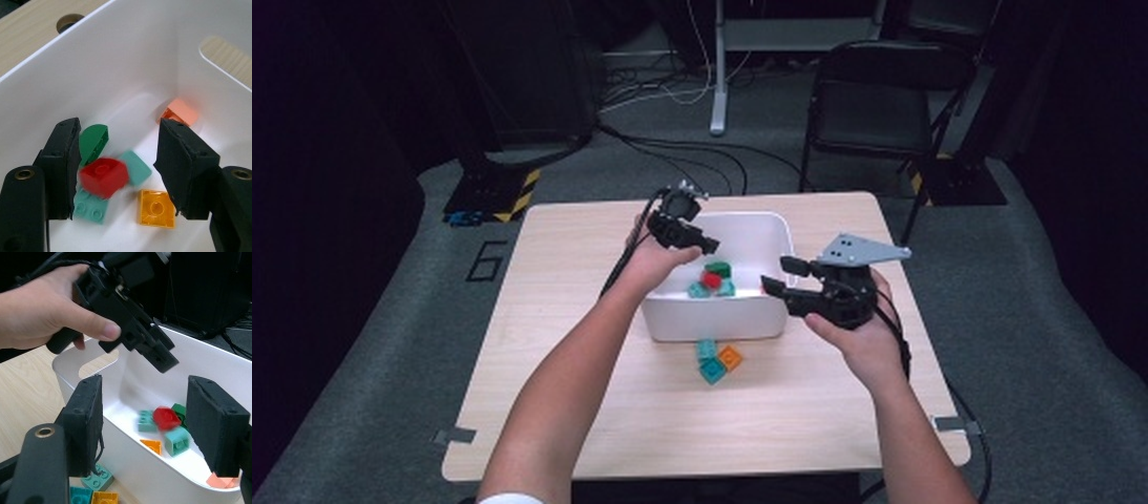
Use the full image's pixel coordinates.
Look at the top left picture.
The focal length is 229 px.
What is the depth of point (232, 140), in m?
0.24
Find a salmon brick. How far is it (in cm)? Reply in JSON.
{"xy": [182, 111], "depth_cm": 24.2}
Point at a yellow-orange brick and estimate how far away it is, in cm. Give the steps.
Pixel: (157, 208)
Endpoints: (156, 191), (156, 226)
Span in the image = 226 - 191 = 35 px
Physical span ≈ 3.1 cm
Depth = focal length × physical span / span in the image = 229 × 3.1 / 35 = 20.3 cm
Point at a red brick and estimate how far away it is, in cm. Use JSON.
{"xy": [104, 175], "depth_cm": 19.6}
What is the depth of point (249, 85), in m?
0.30
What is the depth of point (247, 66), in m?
0.31
